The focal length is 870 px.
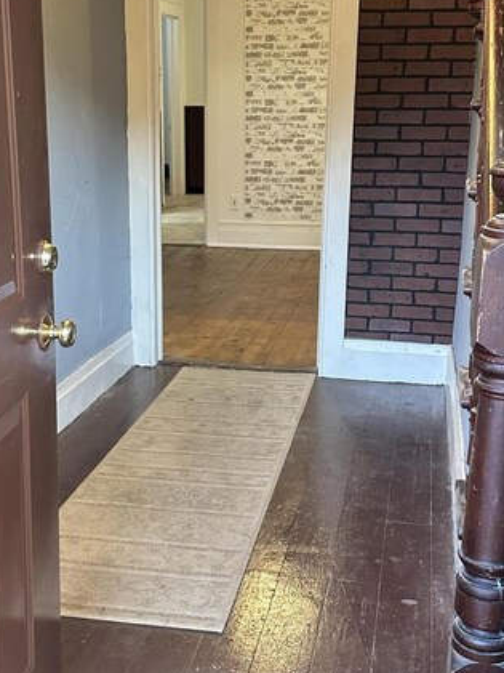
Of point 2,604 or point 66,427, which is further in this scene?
point 66,427

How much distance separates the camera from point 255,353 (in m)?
4.77

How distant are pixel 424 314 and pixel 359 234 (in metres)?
0.49

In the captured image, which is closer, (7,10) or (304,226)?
(7,10)

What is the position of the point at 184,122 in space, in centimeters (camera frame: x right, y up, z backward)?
(-82, 259, -1043)

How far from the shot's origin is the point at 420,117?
13.1 feet

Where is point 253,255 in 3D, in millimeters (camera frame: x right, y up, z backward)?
(11, 718, -7665)

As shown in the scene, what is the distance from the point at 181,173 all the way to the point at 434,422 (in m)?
7.53

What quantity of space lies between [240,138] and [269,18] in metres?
1.08

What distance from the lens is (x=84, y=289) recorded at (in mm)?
3775

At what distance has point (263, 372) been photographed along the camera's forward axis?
445cm

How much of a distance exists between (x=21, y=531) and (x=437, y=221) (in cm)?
290

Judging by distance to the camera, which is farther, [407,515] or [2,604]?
[407,515]

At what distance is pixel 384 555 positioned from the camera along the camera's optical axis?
106 inches

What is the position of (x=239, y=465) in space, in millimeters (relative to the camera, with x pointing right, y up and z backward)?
(-50, -488, -3325)

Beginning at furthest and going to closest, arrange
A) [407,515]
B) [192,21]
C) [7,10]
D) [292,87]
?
1. [192,21]
2. [292,87]
3. [407,515]
4. [7,10]

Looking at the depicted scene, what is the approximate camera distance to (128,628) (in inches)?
90.4

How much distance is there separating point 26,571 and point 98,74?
106 inches

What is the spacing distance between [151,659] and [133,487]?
0.98 meters

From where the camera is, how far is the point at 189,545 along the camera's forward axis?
2717mm

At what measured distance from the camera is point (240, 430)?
145 inches

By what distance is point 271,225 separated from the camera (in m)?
8.05

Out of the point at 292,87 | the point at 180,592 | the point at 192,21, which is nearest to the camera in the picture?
the point at 180,592
